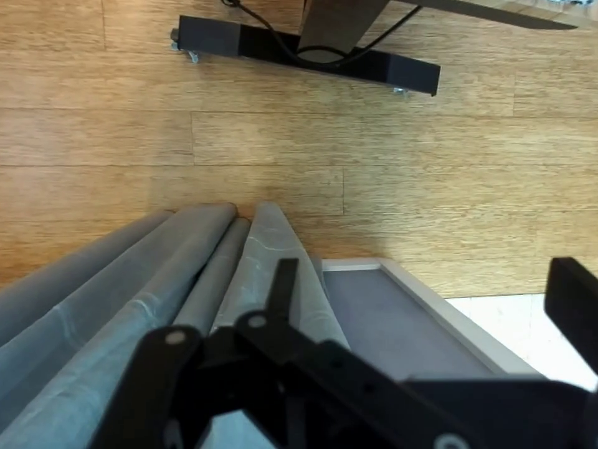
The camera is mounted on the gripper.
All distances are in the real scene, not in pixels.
distance between pixel <98, 58> and pixel <402, 270>: 3 feet
depth at pixel <222, 109>: 4 feet
dist pixel <312, 111> to pixel <592, 415>: 4 feet
depth to pixel <312, 111>: 4 feet
dist pixel <311, 60> to pixel <123, 120>: 2 feet
